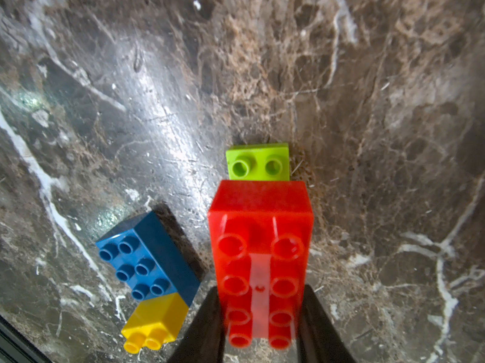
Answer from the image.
**What is the real-world size of the red brick near <258, 220> at its longest in mm?**
64

**teleop here, will the red brick near <258, 220> fit between the pads at 50 millimetres open? Return a boolean.**
True

